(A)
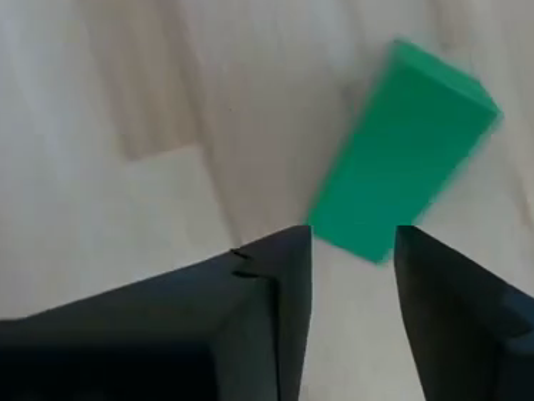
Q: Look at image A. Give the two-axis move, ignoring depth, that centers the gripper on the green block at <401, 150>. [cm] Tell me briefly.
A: 1.4 cm right and 1.6 cm up in the gripper's frame.
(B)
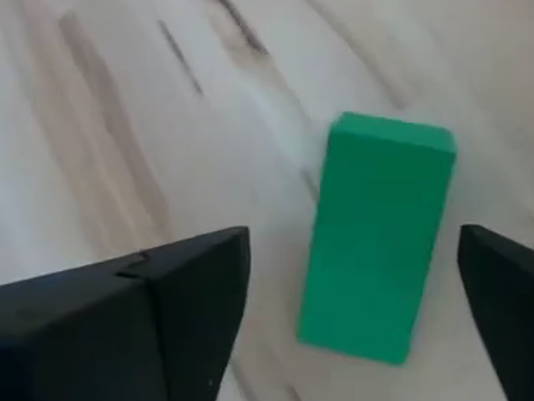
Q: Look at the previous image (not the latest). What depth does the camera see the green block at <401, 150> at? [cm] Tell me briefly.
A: 12.7 cm, roughly.
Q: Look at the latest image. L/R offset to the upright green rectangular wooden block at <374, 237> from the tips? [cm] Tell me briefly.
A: About 0.5 cm right.
